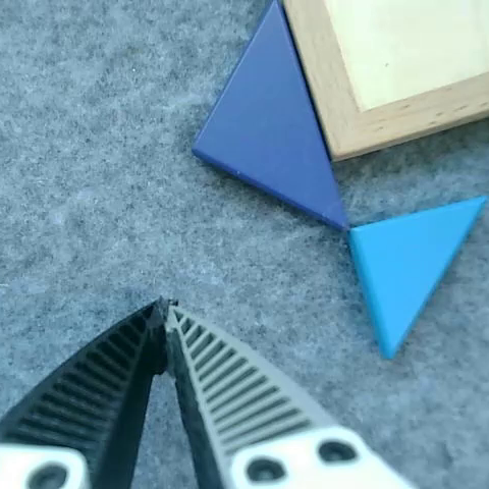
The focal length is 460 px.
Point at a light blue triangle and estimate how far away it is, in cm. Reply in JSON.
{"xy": [404, 261], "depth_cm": 11.4}
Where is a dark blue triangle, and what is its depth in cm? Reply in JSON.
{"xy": [273, 132], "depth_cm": 12.2}
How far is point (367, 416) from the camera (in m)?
0.121
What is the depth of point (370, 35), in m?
0.124
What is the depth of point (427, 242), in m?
0.114
